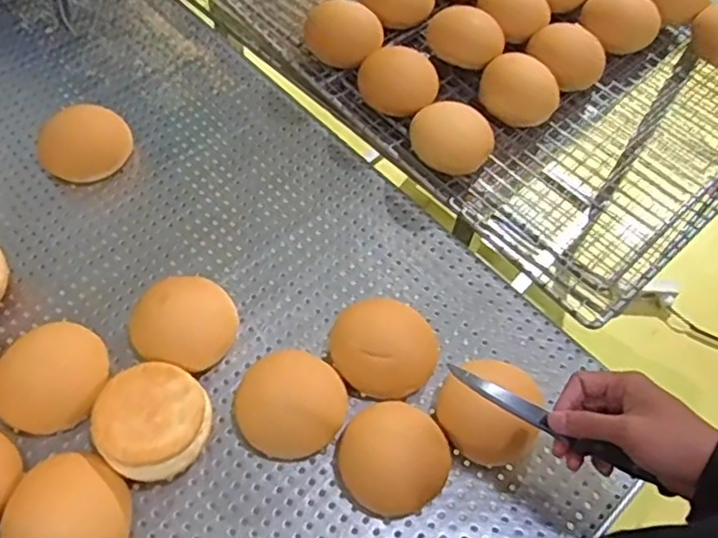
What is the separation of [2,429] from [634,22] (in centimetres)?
87.1

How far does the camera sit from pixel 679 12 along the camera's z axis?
929 millimetres

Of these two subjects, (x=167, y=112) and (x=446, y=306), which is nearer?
(x=446, y=306)

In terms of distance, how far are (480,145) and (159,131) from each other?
0.38m

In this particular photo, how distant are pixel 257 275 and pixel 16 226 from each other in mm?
271

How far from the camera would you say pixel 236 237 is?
73.3cm

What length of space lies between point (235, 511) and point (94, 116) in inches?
18.37

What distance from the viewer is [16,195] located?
0.75 meters

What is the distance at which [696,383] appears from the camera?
1.70 metres

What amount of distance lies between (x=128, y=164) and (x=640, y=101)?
0.64 meters

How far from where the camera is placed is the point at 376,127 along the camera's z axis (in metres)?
0.80

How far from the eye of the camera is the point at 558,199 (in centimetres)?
77.2

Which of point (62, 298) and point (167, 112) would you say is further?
point (167, 112)

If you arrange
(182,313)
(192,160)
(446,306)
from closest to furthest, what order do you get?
(182,313) → (446,306) → (192,160)

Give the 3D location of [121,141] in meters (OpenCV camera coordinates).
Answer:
(-0.274, -0.147, 0.769)

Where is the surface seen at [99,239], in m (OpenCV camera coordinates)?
(-0.282, -0.033, 0.725)

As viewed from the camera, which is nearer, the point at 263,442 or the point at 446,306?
the point at 263,442

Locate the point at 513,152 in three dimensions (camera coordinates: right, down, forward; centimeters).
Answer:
(18.5, -14.0, 79.7)

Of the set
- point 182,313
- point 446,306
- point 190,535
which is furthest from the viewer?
point 446,306

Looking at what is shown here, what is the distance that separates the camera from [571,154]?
0.82m

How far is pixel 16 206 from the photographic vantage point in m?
0.74

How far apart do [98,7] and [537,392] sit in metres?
0.75

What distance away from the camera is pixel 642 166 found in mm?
809
